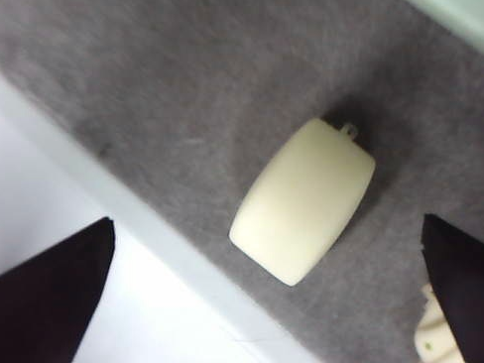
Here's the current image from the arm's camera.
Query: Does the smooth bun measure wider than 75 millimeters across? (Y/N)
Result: N
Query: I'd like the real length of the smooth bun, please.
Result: close to 71 millimeters
